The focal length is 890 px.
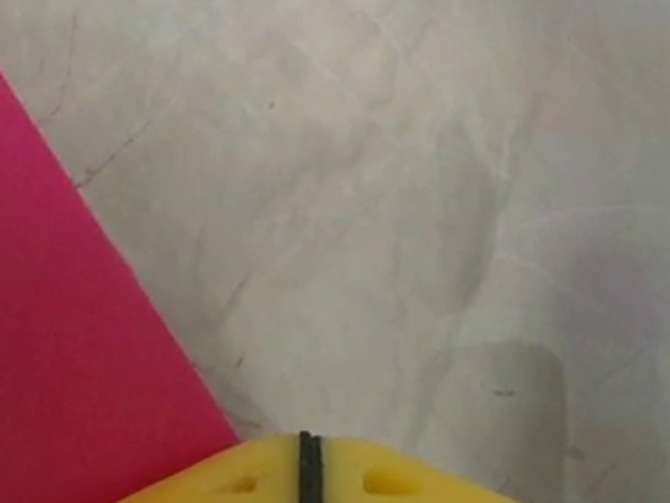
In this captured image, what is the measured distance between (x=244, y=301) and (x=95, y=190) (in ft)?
0.074

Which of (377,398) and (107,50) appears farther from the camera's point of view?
(377,398)

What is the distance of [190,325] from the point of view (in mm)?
94

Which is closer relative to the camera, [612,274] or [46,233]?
[46,233]

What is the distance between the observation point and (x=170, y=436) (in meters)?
0.086

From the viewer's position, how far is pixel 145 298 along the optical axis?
3.26 inches

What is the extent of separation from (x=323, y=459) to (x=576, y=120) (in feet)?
0.280

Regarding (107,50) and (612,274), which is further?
(612,274)

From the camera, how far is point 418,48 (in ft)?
0.384

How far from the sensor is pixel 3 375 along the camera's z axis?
0.075 metres

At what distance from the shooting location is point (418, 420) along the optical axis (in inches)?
4.84

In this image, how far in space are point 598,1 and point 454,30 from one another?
4.2cm

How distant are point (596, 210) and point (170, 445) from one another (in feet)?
0.311

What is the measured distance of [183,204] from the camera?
9.2 cm

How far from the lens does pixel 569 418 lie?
5.98 inches

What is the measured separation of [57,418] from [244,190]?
0.105 ft

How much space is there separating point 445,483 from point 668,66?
0.393 ft

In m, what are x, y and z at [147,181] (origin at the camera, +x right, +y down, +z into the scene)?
(-0.019, -0.007, 0.088)

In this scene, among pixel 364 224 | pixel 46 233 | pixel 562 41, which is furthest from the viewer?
pixel 562 41

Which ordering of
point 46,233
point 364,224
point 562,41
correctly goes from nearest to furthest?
1. point 46,233
2. point 364,224
3. point 562,41

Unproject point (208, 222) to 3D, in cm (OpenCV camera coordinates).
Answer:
(-1.3, -0.3, 9.4)

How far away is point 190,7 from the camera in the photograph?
9.0 centimetres

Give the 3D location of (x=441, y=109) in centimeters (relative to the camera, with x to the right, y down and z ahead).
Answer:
(1.5, -2.0, 12.2)
